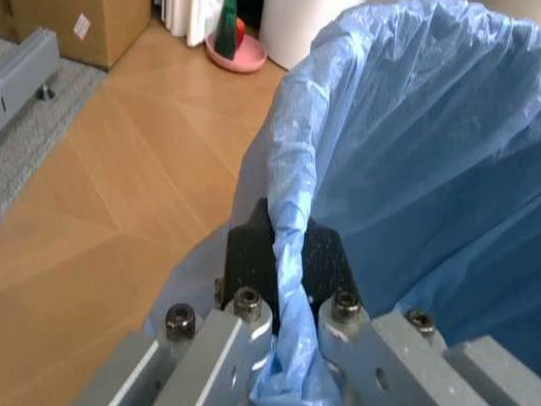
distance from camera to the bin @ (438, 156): 7.7 inches.
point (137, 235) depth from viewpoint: 23.7 inches.
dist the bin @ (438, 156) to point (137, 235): 21.0 inches.
